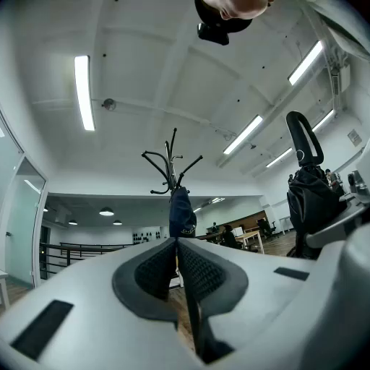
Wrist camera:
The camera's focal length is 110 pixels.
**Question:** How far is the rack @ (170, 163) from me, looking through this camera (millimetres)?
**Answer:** About 688 millimetres

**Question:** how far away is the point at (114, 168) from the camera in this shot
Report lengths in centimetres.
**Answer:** About 253.4 centimetres

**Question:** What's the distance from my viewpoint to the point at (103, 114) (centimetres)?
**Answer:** About 181.6 centimetres

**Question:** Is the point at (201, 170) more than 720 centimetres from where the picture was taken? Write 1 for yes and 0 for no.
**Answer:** 0

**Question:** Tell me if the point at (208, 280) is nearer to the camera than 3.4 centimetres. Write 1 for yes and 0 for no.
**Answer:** 0

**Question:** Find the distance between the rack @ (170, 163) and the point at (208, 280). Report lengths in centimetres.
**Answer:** About 67.0 centimetres

